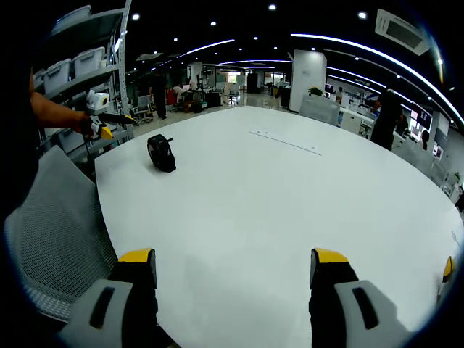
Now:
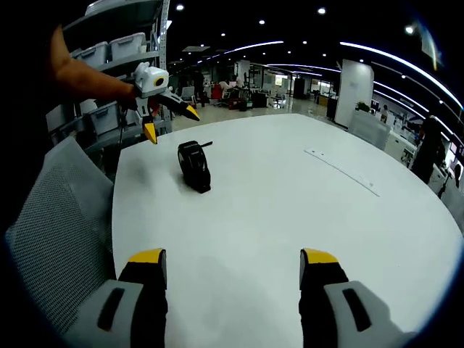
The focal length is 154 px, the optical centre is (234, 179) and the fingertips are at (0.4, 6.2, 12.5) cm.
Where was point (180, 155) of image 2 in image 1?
[149, 146]
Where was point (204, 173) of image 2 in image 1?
[169, 156]
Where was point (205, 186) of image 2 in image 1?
[170, 166]
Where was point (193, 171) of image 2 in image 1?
[161, 156]
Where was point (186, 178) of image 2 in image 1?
[156, 165]
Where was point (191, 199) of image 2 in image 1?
[163, 186]
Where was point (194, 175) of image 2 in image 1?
[162, 159]
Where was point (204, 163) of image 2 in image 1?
[169, 150]
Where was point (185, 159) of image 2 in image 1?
[155, 148]
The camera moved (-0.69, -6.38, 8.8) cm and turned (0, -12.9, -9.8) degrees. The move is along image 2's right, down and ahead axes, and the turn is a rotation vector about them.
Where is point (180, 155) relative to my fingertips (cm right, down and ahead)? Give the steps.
In image 1: (149, 146)
Lens distortion: too large to triangulate
Depth ≈ 31.4 cm
Right of the camera ≈ -11.7 cm
Down from the camera ≈ -5.2 cm
Offset = (right, down, depth) - fingertips = (-11.7, -5.2, 31.4) - (0.4, 6.2, 12.5) = (-12.1, -11.4, 18.9) cm
Would closing now pinch that exact spot? no
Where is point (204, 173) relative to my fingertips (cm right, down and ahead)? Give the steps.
In image 1: (169, 156)
Lens distortion: too large to triangulate
Depth ≈ 30.1 cm
Right of the camera = (x - centre x) · depth / focal length = (204 - 234) · 30.1 / 154 = -5.9 cm
Down from the camera = (y - centre y) · depth / focal length = (173 - 179) · 30.1 / 154 = -1.2 cm
Offset = (right, down, depth) - fingertips = (-5.9, -1.2, 30.1) - (0.4, 6.2, 12.5) = (-6.3, -7.4, 17.6) cm
Would closing now pinch that exact spot? no
